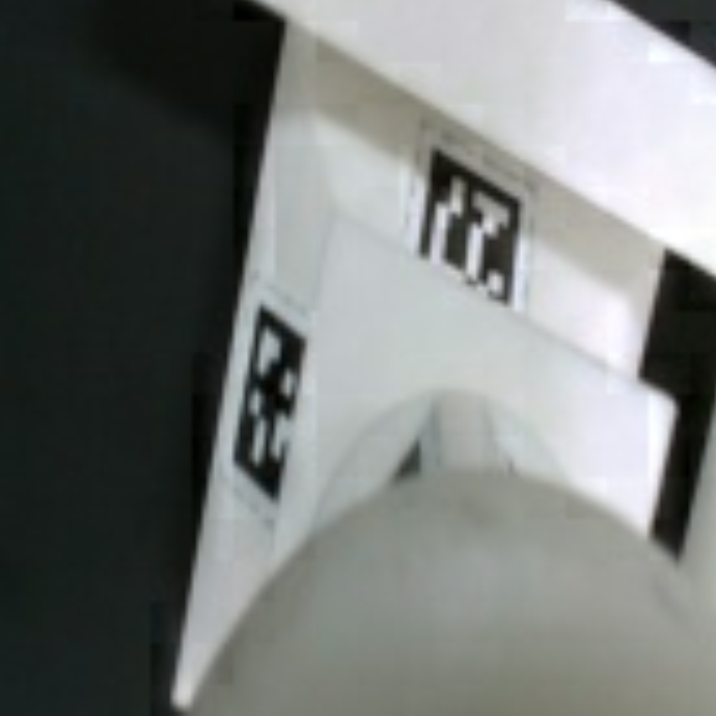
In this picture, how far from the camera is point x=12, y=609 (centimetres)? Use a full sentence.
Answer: In this image, the depth of point x=12, y=609 is roughly 19 centimetres.
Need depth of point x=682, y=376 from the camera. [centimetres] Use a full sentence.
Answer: In camera coordinates, point x=682, y=376 has a depth of 18 centimetres.
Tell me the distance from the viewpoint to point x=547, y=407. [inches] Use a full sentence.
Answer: Looking through the camera, point x=547, y=407 is about 5 inches away.
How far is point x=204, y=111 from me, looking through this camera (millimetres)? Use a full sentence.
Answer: In camera coordinates, point x=204, y=111 has a depth of 178 millimetres.
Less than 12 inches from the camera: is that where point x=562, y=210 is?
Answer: yes
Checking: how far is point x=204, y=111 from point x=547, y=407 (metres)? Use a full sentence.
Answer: The estimated distance from point x=547, y=407 to point x=204, y=111 is 0.09 metres.
